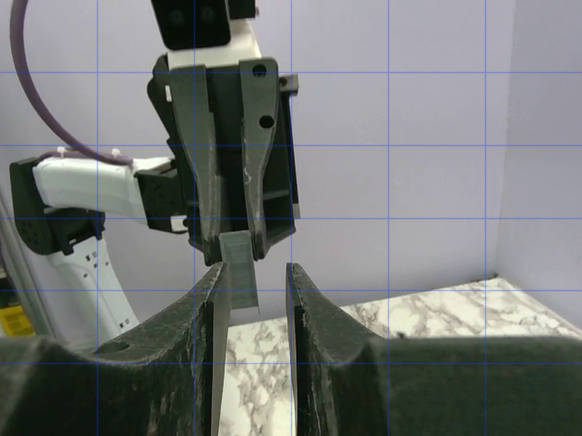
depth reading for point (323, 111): 774 mm
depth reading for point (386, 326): 815 mm
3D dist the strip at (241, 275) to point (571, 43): 778 mm
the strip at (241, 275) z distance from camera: 161 mm
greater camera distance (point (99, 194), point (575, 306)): point (575, 306)
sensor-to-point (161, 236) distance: 807 mm
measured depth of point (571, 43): 676 mm
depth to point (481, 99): 826 mm
